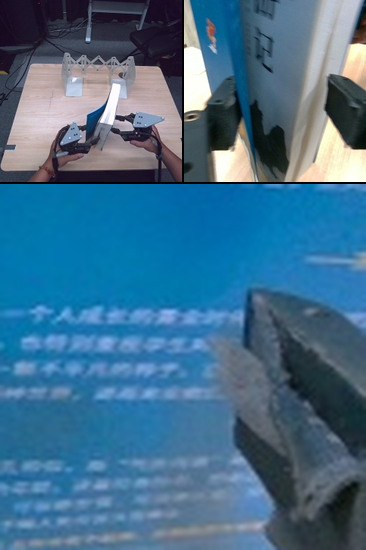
Point (285,218) or point (69,501): which one is nearer the camera? point (285,218)
Is the camera closer to point (217,221) than to point (199,544)? Answer yes or no. yes
Which of the two, point (353,515) or the blue back cover at (152,225), is further from the camera? the blue back cover at (152,225)
